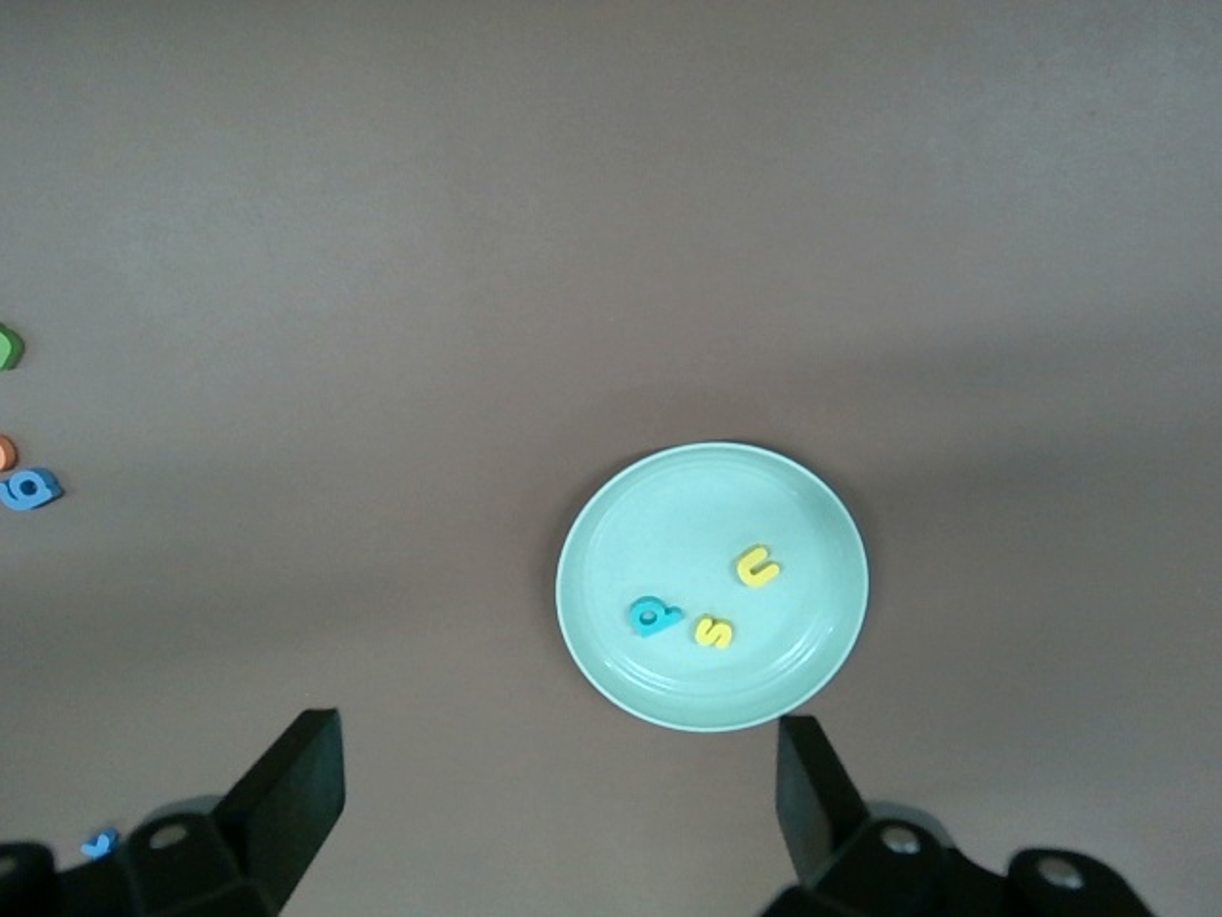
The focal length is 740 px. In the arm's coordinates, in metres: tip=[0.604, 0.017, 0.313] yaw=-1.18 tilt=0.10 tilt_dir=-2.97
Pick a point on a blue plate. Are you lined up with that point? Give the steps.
Blue plate: pixel (669, 526)
Spot straight below the gripper: (604, 449)
Error right in the image ≈ 0.041 m
Error up in the image ≈ -0.050 m
Image right, in the arm's axes = (cos(yaw), sin(yaw)) = (cos(-1.18), sin(-1.18)) = (0.381, -0.925)
Image up, in the arm's axes = (-sin(yaw), cos(yaw)) = (0.925, 0.381)
Move = error right * image right + error up * image up = 0.041 * (0.381, -0.925) + (-0.050) * (0.925, 0.381) = (-0.031, -0.057) m
New position = tip + move = (0.604, 0.017) + (-0.031, -0.057) = (0.573, -0.040) m
Length of the move = sqrt((-0.031)^2 + (-0.057)^2) = 0.065 m
Lined up (within 0.02 m)? 0.065 >= 0.02, so no
